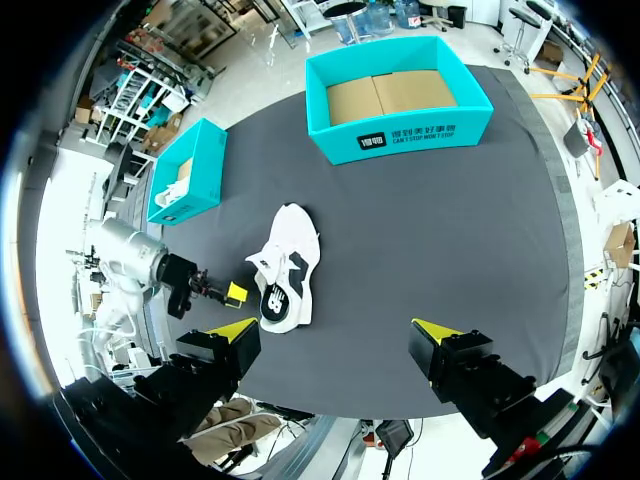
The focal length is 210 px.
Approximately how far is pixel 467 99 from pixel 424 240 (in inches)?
14.47

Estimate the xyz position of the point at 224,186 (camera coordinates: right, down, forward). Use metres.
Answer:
(-0.371, -0.199, 0.611)

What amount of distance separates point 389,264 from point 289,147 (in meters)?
0.413

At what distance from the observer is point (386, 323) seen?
0.423m

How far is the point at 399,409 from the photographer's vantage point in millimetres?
387

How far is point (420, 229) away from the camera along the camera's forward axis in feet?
1.365

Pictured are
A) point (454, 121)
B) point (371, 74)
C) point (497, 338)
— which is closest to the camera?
point (454, 121)

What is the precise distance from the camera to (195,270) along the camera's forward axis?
34.2 cm

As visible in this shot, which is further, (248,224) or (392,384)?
(248,224)

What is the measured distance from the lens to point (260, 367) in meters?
0.517

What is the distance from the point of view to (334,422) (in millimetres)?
675

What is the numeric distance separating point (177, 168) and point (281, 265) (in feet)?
2.718

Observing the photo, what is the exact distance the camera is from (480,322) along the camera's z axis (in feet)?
1.165

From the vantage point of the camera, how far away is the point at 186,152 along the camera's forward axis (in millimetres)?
669

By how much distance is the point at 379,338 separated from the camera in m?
0.424

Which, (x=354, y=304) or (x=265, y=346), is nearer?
(x=354, y=304)

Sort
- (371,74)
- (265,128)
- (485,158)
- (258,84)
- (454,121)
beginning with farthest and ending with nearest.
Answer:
(258,84) > (265,128) > (371,74) > (485,158) > (454,121)

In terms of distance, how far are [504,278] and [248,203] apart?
0.687 meters

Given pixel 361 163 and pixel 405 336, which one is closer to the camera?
pixel 405 336

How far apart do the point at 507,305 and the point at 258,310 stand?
622 mm

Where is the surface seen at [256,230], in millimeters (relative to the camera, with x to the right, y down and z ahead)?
(-218, -43, 547)

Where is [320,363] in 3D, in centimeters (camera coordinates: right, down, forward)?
(-3.8, 29.0, 46.2)

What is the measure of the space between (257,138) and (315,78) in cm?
27.0
